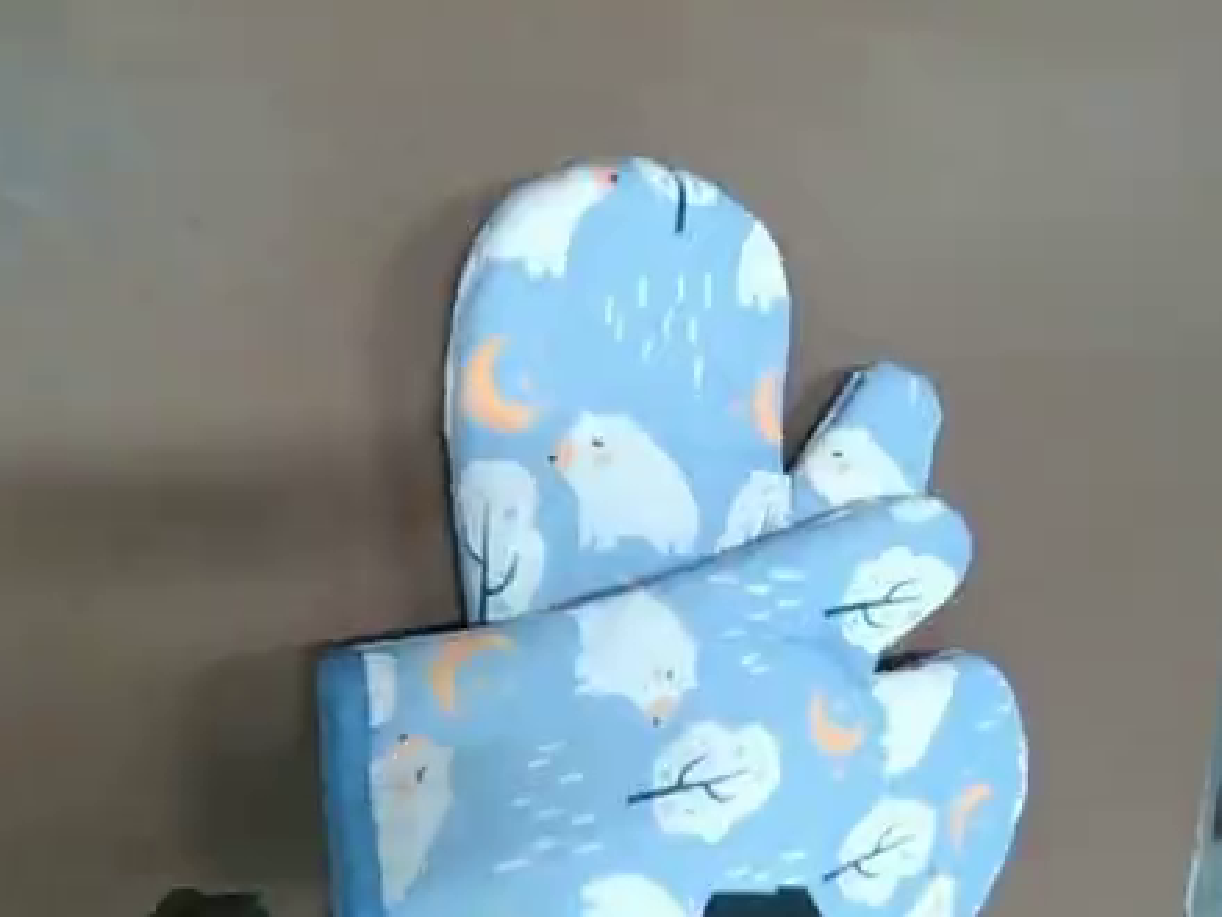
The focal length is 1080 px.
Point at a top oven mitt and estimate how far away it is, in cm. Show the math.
Pixel: (620, 320)
Opposite edges: (589, 164), (716, 552)
Apparent size = sqrt((716 - 589)^2 + (552 - 164)^2) = 408 px
True size ≈ 11.6 cm
Distance from the camera = focal length * true size / apparent size = 1080 * 11.6 / 408 = 30.7 cm
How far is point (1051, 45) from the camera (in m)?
0.362
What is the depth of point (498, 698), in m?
0.288
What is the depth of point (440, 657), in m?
0.279
